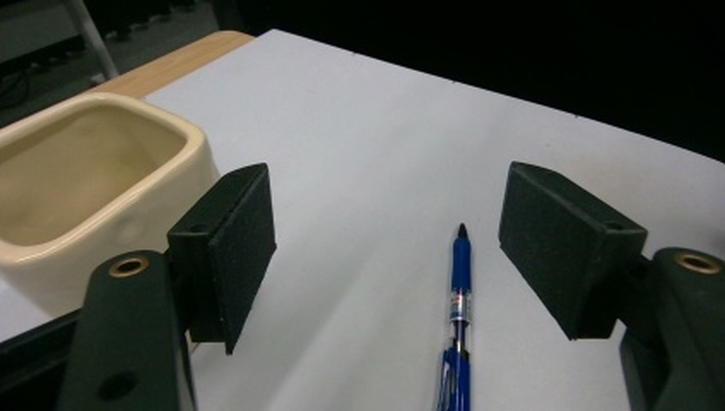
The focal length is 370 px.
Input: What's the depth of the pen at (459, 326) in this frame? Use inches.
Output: 8
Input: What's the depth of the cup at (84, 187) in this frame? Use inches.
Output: 7
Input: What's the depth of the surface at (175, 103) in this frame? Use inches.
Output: 14
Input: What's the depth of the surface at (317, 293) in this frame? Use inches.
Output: 9
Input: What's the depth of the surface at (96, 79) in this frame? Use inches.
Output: 62
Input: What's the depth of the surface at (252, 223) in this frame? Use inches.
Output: 4
